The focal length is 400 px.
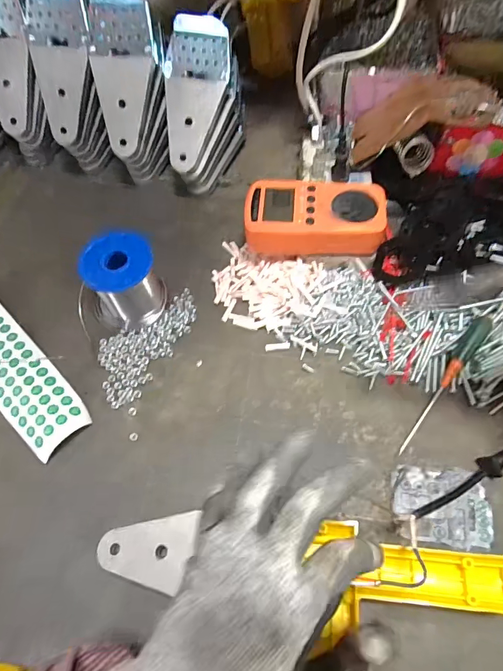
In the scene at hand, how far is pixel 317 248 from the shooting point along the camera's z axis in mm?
377

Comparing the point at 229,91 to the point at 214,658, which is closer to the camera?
the point at 214,658

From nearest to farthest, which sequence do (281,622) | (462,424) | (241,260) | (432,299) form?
1. (281,622)
2. (462,424)
3. (432,299)
4. (241,260)

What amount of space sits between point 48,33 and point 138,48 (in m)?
0.106

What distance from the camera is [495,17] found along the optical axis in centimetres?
50.2

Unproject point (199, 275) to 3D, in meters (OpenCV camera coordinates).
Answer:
(-0.054, -0.062, 0.427)

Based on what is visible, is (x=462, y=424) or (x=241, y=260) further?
(x=241, y=260)

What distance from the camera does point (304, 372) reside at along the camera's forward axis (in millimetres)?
370

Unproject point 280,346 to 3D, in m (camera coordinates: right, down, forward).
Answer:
(0.027, 0.011, 0.381)

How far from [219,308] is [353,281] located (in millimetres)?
135

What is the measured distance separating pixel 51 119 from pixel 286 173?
0.269 metres

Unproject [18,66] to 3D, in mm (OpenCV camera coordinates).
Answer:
(-258, -296, 464)

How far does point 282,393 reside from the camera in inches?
14.22

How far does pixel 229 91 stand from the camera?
45.5cm

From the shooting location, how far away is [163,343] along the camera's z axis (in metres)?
0.391

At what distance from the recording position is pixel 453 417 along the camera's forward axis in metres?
0.346

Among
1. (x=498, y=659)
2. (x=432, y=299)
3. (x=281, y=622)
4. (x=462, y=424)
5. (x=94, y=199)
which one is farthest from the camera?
(x=94, y=199)

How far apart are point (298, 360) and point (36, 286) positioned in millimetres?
282

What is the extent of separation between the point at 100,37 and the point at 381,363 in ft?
1.400

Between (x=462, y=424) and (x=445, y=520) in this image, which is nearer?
(x=445, y=520)

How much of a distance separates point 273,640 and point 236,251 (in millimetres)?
351

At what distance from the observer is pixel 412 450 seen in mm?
332

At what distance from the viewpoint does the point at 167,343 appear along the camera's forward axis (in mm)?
391
